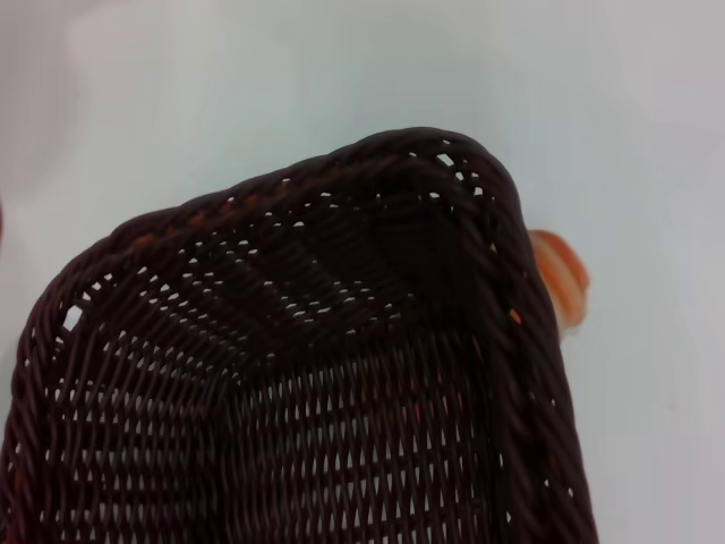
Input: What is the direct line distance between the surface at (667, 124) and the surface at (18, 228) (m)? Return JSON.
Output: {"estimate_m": 0.375}
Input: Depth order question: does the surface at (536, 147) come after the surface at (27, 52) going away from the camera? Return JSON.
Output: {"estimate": false}
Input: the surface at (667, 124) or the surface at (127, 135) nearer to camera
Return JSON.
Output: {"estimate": "surface at (667, 124)"}
